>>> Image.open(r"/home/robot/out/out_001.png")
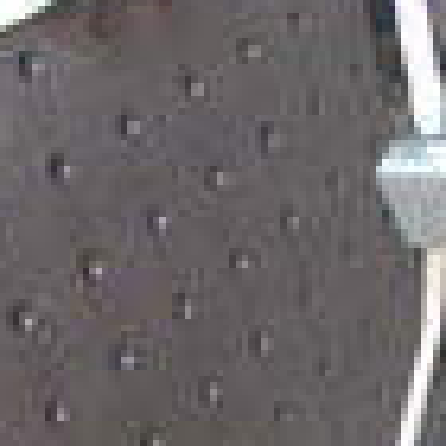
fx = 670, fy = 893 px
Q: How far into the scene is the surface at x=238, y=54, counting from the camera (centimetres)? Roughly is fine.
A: approx. 23 centimetres
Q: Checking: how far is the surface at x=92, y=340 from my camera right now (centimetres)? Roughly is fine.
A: approx. 21 centimetres
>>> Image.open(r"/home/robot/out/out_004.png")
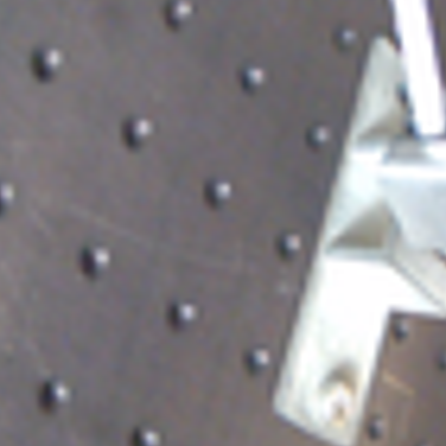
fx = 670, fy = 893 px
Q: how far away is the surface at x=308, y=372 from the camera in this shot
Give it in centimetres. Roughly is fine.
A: approx. 18 centimetres
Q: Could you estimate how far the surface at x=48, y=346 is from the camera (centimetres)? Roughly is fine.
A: approx. 14 centimetres
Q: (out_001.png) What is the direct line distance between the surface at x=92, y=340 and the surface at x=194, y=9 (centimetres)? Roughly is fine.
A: approx. 9 centimetres
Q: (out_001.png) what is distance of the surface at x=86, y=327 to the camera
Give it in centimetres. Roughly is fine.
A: approx. 21 centimetres
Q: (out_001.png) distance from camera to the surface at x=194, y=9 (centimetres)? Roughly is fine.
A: approx. 22 centimetres
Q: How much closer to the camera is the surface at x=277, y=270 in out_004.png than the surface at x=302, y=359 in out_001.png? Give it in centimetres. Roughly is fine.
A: 8 centimetres
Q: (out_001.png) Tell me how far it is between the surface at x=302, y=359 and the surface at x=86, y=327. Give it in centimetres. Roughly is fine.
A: approx. 9 centimetres
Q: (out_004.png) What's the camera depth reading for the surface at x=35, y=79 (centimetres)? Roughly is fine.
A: approx. 14 centimetres
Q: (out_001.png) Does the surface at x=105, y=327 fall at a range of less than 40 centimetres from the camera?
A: yes
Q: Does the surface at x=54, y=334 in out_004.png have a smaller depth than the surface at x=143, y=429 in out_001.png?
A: yes
